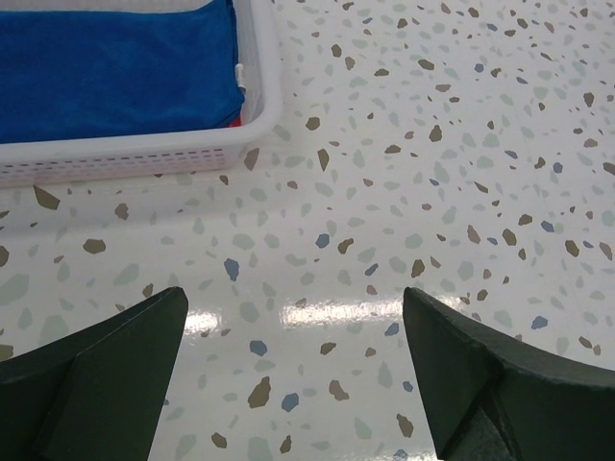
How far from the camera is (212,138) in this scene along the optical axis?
26.6 cm

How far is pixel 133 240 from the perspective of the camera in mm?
337

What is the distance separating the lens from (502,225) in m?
0.393

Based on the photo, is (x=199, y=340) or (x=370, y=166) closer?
(x=199, y=340)

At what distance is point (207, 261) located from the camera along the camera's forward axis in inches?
13.37

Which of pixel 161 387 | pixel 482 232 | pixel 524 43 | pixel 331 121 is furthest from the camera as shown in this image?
pixel 524 43

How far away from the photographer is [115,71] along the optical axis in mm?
355

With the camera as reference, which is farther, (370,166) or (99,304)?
(370,166)

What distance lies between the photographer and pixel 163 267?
0.333 m

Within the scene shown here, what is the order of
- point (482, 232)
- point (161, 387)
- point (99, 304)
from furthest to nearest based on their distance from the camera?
point (482, 232), point (99, 304), point (161, 387)

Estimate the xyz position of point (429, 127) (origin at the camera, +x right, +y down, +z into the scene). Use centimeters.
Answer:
(13.2, -12.2, 42.7)

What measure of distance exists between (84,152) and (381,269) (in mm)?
261

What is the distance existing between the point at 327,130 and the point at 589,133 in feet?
1.079

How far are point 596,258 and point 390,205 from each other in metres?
0.229

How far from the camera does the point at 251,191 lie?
1.214 feet

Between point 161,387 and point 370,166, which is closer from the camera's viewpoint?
point 161,387

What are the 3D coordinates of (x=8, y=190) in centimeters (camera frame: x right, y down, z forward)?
(-27.9, -3.9, 33.8)

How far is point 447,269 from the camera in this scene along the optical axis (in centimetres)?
36.7

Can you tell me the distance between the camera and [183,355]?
30.9 cm

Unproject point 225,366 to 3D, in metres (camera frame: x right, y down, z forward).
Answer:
(-0.073, 0.110, 0.310)

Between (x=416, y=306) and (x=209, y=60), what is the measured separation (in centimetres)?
33.1

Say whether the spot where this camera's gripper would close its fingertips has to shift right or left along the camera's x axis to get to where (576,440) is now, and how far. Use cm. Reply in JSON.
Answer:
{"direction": "right", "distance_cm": 4.8}

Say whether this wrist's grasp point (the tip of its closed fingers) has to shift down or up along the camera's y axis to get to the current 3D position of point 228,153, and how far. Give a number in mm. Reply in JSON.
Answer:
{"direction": "up", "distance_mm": 94}

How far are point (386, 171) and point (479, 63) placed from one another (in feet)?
0.709

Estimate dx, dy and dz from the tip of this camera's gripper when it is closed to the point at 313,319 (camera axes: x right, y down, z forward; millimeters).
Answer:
(8, 52, 185)

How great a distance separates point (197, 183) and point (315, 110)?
153 mm

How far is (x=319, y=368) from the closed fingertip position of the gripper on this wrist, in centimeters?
19.4
